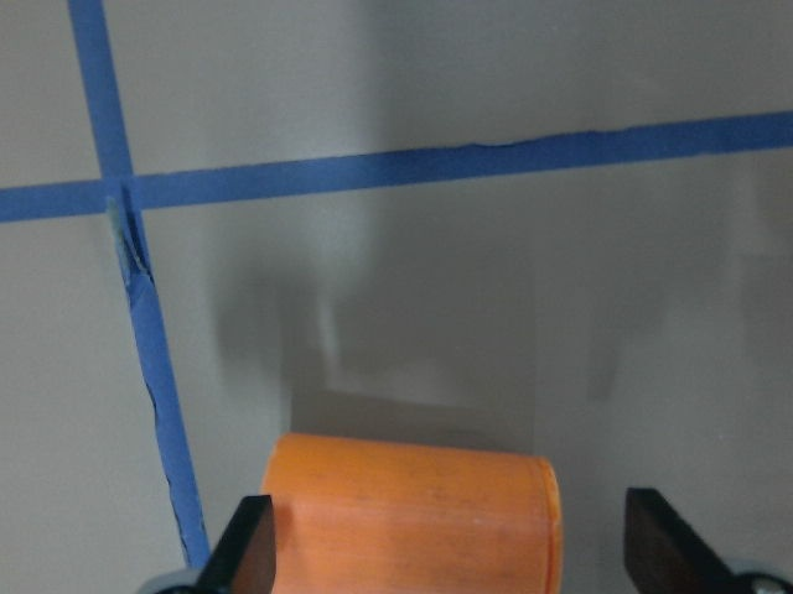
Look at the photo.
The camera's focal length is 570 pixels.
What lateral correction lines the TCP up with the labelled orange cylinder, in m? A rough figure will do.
0.02 meters left
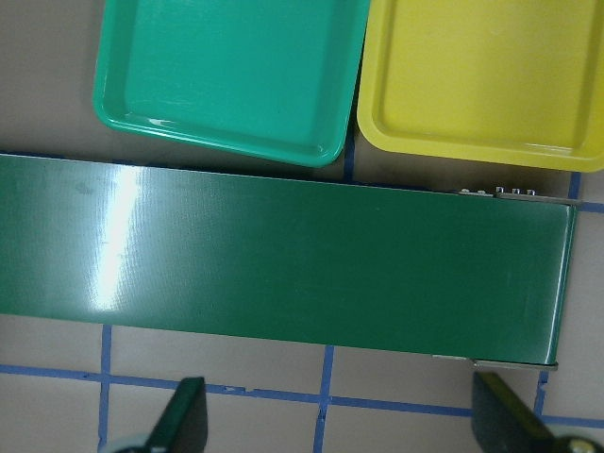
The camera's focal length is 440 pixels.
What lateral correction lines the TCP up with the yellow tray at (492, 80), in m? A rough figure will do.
0.18 meters right
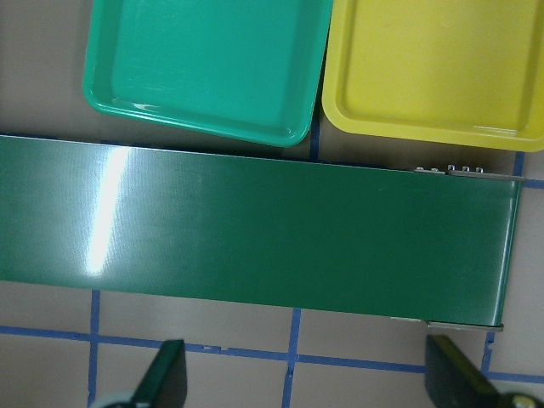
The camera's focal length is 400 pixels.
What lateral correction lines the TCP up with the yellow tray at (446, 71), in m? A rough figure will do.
0.18 meters right
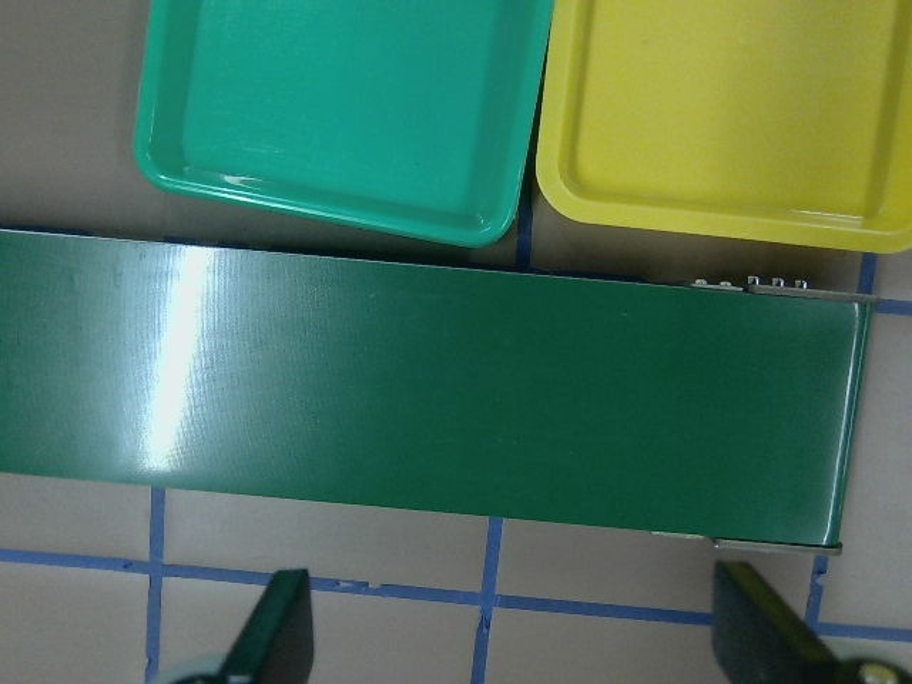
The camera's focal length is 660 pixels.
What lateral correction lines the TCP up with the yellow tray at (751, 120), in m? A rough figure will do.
0.18 meters right
